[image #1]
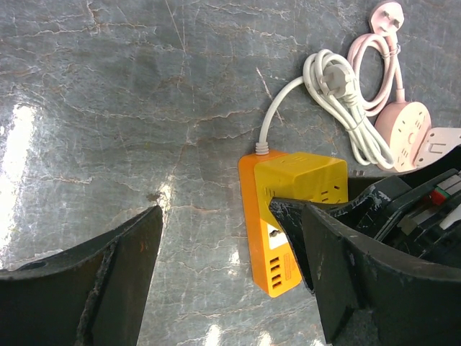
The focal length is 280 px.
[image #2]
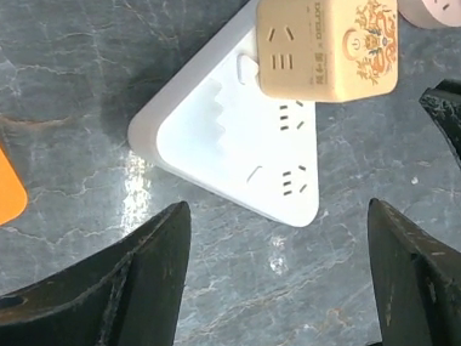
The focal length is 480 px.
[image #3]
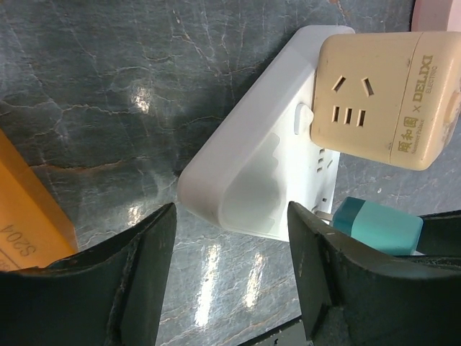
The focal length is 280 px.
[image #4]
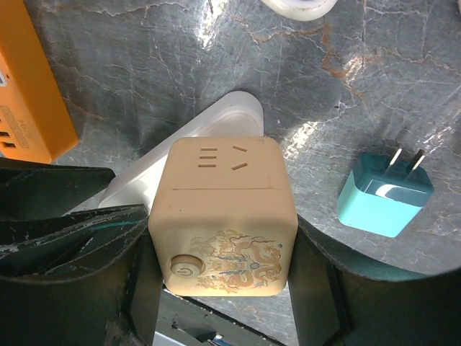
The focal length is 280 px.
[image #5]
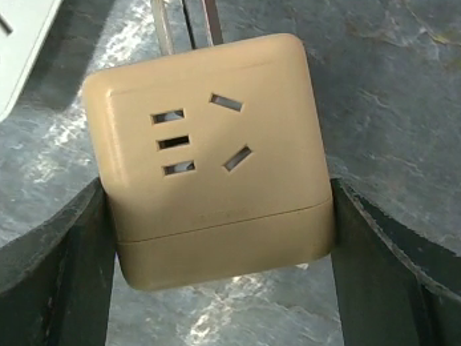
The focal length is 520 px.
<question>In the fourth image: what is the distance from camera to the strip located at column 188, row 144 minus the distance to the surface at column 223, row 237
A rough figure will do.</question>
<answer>29 mm</answer>
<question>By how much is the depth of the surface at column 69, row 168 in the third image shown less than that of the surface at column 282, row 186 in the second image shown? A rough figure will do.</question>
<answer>165 mm</answer>
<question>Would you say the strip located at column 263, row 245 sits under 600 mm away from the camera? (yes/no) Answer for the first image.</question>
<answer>yes</answer>
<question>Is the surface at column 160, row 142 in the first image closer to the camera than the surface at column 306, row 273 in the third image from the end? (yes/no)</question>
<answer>no</answer>
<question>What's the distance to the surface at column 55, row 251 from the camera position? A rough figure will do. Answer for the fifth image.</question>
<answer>97 mm</answer>
